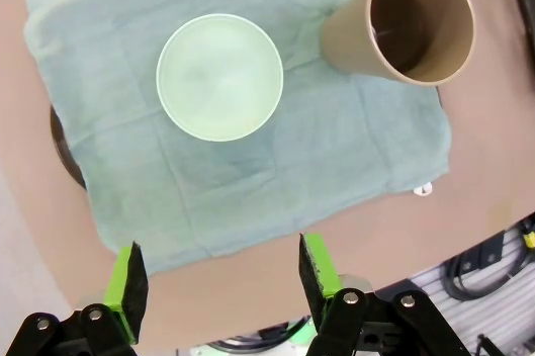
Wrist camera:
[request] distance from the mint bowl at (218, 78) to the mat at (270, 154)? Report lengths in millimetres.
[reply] Best guess: 97 millimetres.
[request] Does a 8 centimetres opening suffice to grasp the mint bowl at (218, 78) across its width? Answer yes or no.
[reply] no
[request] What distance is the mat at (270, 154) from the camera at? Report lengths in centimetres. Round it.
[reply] It's about 39 centimetres away.
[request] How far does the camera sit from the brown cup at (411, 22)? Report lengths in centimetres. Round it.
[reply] It's about 30 centimetres away.
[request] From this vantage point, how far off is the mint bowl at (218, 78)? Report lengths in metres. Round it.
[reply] Around 0.35 metres.
